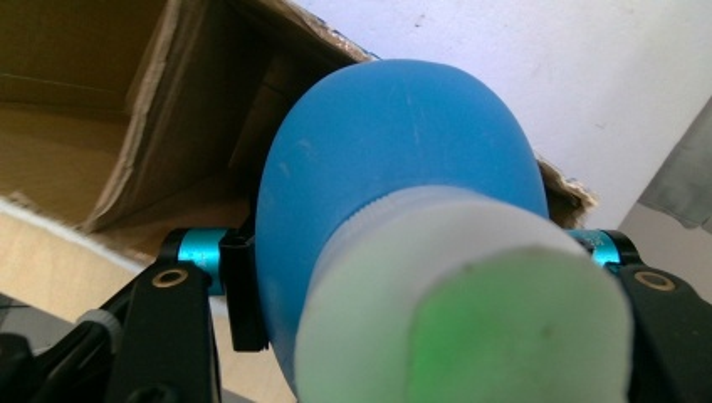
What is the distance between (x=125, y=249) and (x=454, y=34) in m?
0.248

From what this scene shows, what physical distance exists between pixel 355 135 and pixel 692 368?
3.11 inches

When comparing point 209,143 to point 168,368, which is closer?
point 168,368

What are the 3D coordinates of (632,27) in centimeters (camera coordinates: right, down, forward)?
(20.1, -12.7, 26.4)

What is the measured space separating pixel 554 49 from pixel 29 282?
47.8 centimetres

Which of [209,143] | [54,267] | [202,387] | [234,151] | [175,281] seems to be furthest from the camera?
[54,267]

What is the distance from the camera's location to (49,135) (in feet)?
0.568

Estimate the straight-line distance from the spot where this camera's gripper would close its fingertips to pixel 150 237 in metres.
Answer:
0.089

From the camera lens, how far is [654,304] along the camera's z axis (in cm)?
7.8

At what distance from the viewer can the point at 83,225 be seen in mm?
117

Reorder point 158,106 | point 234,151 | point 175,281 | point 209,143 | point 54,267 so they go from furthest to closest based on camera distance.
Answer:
point 54,267 → point 234,151 → point 209,143 → point 158,106 → point 175,281

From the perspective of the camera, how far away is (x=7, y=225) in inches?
12.16

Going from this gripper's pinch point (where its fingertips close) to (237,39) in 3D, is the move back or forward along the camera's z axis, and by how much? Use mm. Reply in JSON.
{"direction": "forward", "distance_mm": 59}

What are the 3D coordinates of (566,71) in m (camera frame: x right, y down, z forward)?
(0.157, -0.097, 0.270)

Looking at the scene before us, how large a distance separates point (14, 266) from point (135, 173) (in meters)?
0.306

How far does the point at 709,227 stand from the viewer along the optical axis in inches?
17.26

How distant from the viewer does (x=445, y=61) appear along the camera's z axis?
26.9cm

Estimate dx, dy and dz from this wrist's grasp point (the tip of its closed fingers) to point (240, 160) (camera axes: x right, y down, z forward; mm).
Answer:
(-97, -33, 165)

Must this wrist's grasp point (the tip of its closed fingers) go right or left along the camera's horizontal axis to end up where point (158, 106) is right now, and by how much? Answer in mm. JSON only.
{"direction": "left", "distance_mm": 75}

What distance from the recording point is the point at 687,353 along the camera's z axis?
66mm

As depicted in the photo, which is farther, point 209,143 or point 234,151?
point 234,151

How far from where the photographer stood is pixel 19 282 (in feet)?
1.056

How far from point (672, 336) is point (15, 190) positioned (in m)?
0.188

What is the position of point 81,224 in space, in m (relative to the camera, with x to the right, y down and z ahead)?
(-0.095, 0.008, 0.125)

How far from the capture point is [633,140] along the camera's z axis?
0.923ft

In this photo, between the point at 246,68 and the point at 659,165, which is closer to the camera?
the point at 246,68
